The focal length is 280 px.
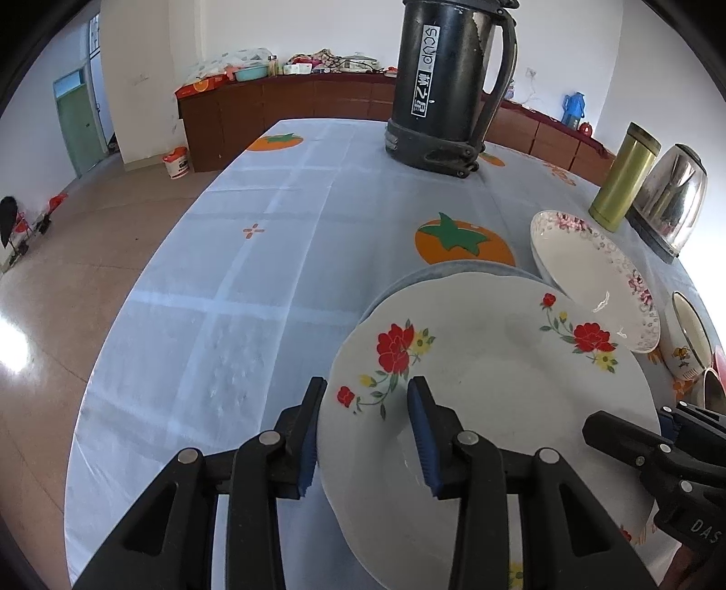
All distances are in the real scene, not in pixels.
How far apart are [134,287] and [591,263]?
459 mm

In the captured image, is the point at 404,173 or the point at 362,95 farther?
the point at 362,95

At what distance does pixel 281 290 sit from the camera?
18.4 cm

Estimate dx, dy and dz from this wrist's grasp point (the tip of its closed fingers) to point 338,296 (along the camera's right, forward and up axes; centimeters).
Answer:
(-1.8, 5.3, 4.6)

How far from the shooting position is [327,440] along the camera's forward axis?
0.092 metres

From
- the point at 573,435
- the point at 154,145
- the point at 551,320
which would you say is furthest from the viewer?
the point at 154,145

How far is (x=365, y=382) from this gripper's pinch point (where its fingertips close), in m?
0.017

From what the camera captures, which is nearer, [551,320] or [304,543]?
[304,543]

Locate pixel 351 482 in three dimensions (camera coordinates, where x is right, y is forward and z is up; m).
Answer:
(-0.005, 0.086, -0.060)

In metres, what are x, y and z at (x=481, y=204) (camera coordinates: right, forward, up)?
(0.128, 0.275, 0.119)

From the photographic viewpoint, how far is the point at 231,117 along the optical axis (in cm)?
160.3

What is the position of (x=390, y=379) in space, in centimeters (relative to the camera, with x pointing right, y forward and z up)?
(1.1, 12.2, -3.0)

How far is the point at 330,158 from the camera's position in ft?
1.040

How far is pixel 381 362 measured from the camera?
4.85 inches

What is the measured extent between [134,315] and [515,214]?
0.386 m

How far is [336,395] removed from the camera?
4.13 inches

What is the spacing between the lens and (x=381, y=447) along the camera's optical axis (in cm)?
11.0

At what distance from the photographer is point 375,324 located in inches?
5.15

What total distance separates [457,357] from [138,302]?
0.236 meters

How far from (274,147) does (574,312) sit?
0.412 meters

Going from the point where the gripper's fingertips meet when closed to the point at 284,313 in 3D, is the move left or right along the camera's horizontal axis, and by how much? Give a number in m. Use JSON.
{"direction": "left", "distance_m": 0.052}

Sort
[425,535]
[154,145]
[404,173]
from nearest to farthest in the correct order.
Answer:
[425,535]
[404,173]
[154,145]

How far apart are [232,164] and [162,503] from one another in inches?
15.25

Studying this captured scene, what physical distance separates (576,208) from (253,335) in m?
0.463

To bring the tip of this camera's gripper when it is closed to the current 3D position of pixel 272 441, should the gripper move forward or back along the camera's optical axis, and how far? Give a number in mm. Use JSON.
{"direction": "back", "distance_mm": 54}

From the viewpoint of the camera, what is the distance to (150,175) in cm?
208.3
